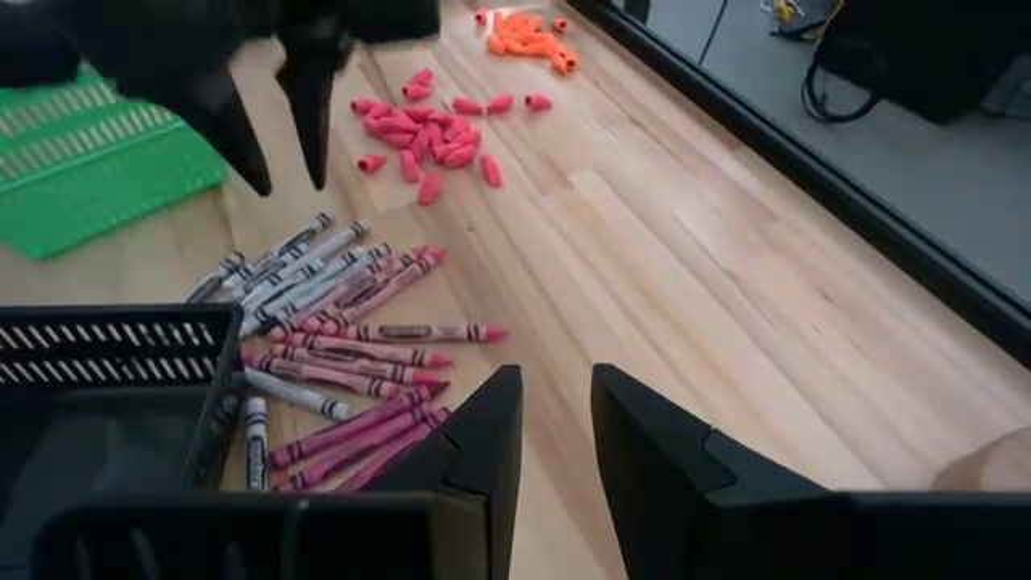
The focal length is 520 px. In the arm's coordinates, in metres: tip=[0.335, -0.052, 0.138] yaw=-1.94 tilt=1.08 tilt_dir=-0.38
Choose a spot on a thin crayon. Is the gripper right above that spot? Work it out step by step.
Thin crayon: pixel (327, 437)
Spot straight below the gripper: (530, 569)
Error right in the picture ~ -0.097 m
Error up in the picture ~ 0.055 m
Picture right, in the arm's axes = (cos(yaw), sin(yaw)) = (cos(-1.94), sin(-1.94)) = (-0.361, -0.933)
Picture up, in the arm's axes = (-sin(yaw), cos(yaw)) = (0.933, -0.361)
Move = error right * picture right + error up * picture up = -0.097 * (-0.361, -0.933) + 0.055 * (0.933, -0.361) = (0.086, 0.071) m
Goal = tip + move = (0.335, -0.052) + (0.086, 0.071) = (0.421, 0.019) m
Length of the move = sqrt(0.086**2 + 0.071**2) = 0.112 m
Lined up (within 0.02 m)? 0.112 >= 0.02, so no
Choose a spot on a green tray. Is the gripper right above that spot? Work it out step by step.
Green tray: pixel (105, 158)
Spot straight below the gripper: (530, 569)
Error right in the picture ~ -0.249 m
Error up in the picture ~ 0.201 m
Picture right, in the arm's axes = (cos(yaw), sin(yaw)) = (cos(-1.94), sin(-1.94)) = (-0.361, -0.933)
Picture up, in the arm's axes = (-sin(yaw), cos(yaw)) = (0.933, -0.361)
Move = error right * picture right + error up * picture up = -0.249 * (-0.361, -0.933) + 0.201 * (0.933, -0.361) = (0.277, 0.160) m
Goal = tip + move = (0.335, -0.052) + (0.277, 0.160) = (0.612, 0.108) m
Length of the move = sqrt(0.277**2 + 0.160**2) = 0.320 m
Lined up (within 0.02 m)? 0.320 >= 0.02, so no
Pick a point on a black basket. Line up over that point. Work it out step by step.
Black basket: pixel (120, 393)
Spot straight below the gripper: (530, 569)
Error right in the picture ~ -0.209 m
Error up in the picture ~ 0.078 m
Picture right, in the arm's axes = (cos(yaw), sin(yaw)) = (cos(-1.94), sin(-1.94)) = (-0.361, -0.933)
Picture up, in the arm's axes = (-sin(yaw), cos(yaw)) = (0.933, -0.361)
Move = error right * picture right + error up * picture up = -0.209 * (-0.361, -0.933) + 0.078 * (0.933, -0.361) = (0.148, 0.167) m
Goal = tip + move = (0.335, -0.052) + (0.148, 0.167) = (0.483, 0.115) m
Length of the move = sqrt(0.148**2 + 0.167**2) = 0.223 m
Lined up before the move (within 0.02 m)? 0.223 >= 0.02, so no
